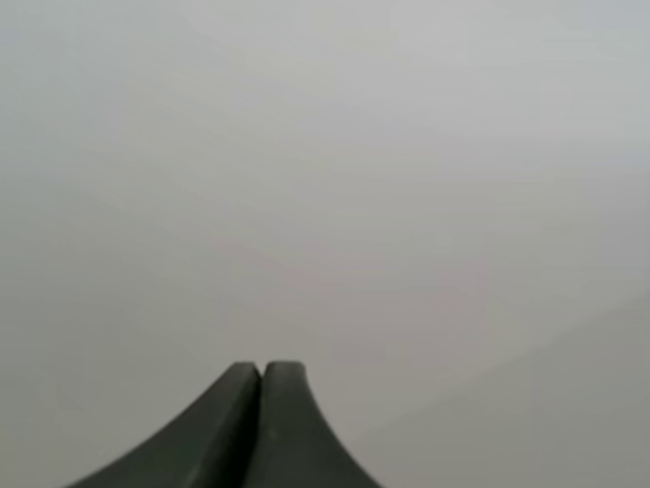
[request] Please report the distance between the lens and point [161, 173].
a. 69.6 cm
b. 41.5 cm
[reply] b
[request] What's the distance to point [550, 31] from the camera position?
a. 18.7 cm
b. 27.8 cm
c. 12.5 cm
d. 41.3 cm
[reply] d
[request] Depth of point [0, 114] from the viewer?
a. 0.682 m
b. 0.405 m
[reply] b
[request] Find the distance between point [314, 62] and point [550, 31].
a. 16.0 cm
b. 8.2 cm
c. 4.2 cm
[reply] a
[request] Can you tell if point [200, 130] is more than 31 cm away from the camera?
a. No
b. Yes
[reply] b
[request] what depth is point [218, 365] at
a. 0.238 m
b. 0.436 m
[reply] b
